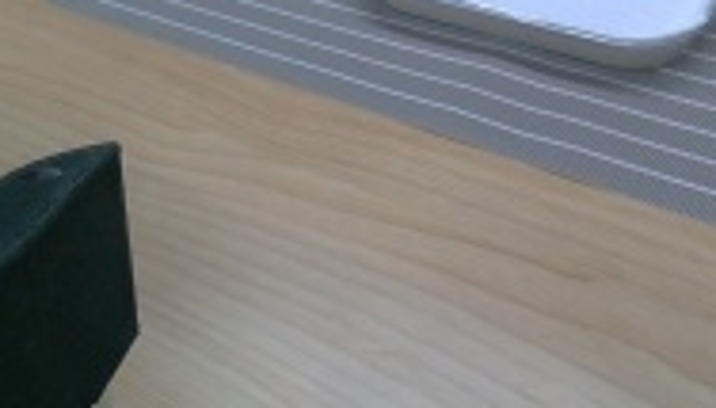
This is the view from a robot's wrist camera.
**Question:** From where this photo was taken, how far away is point (409, 383), in inches?
**Answer:** approx. 9 inches

**Question:** camera to point (24, 120) distance pls
[inches]
**Answer:** approx. 14 inches

**Question:** Pick the farther one: point (310, 223) or point (89, 66).
**Answer:** point (89, 66)

**Question:** what depth is point (565, 223) at
[inches]
**Answer:** approx. 10 inches

**Question:** Point (409, 383) from point (565, 223), distance, in inches?
**Answer:** approx. 3 inches

**Question:** What is the true 3D distance from point (238, 318) to point (565, 154), in inches?
**Answer:** approx. 5 inches

**Question:** Quick one: depth of point (565, 154), in inches?
**Answer:** approx. 11 inches

**Question:** distance camera point (238, 318)
[inches]
**Answer:** approx. 10 inches

